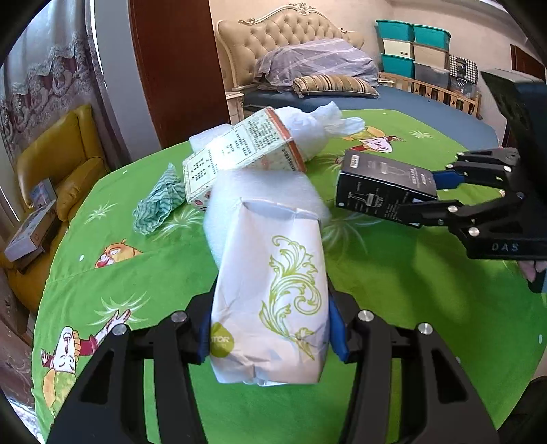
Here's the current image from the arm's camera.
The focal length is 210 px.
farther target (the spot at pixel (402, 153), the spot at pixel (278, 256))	The spot at pixel (402, 153)
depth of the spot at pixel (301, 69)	1301 mm
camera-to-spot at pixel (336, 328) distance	76 mm
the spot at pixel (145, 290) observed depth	151 mm
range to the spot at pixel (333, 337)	77 mm
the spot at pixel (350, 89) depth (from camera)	1072 mm
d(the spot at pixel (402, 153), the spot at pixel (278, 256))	287 mm
